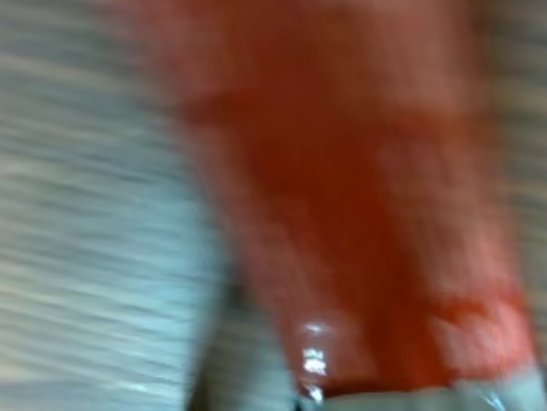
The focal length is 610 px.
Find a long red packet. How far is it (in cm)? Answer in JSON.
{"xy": [298, 12], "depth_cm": 6.1}
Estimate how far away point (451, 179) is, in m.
0.068
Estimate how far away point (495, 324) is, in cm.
7.7
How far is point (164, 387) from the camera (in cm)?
9.4
